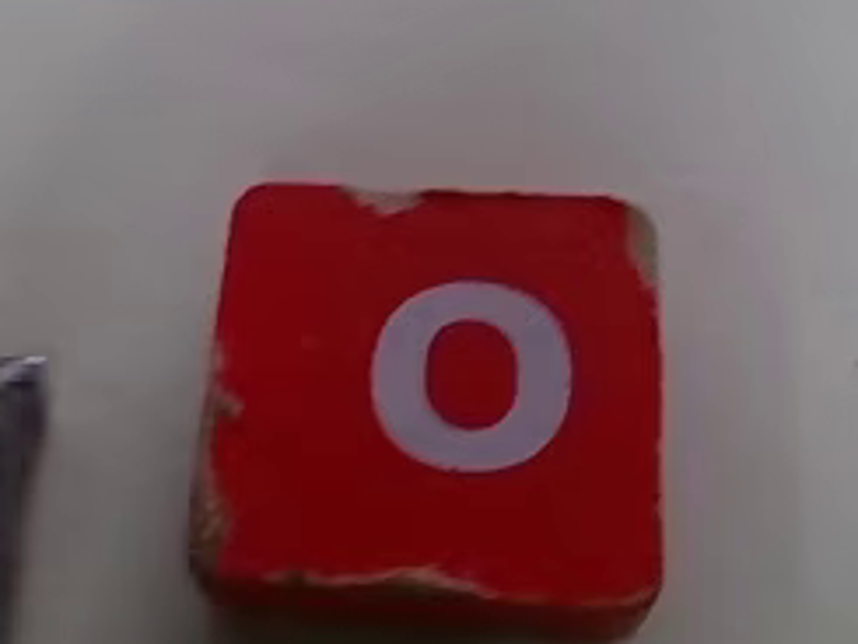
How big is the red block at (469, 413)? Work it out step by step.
True size ≈ 2.9 cm
Endpoints: (208, 403), (659, 421)
Size in pixels = √((659 - 208)² + (421 - 403)²) = 451 px
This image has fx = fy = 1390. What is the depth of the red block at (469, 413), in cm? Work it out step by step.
Depth = focal length × true size / size in pixels = 1390 × 2.9 / 451 = 8.9 cm
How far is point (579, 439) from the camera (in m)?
0.089
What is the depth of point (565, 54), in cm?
11.8
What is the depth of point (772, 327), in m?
0.106
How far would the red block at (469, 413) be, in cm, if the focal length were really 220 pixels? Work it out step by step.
Depth = focal length × true size / size in pixels = 220 × 2.9 / 451 = 1.4 cm
